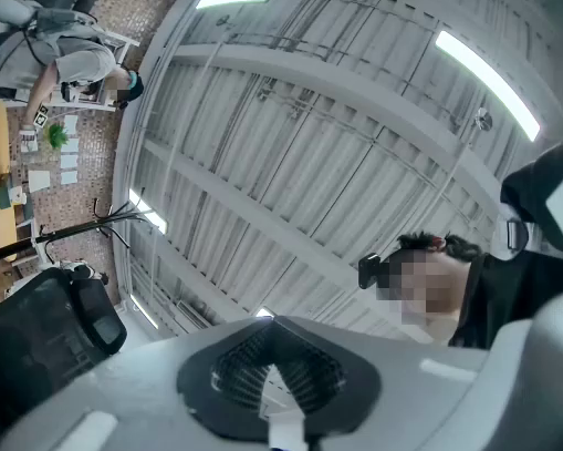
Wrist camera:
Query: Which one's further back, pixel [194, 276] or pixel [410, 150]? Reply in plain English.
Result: Pixel [194, 276], by depth.
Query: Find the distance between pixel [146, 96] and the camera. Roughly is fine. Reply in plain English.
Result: The depth is 1.9 m.
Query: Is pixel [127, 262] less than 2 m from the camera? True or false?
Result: false
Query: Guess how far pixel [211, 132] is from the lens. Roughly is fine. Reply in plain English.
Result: 2.0 m.
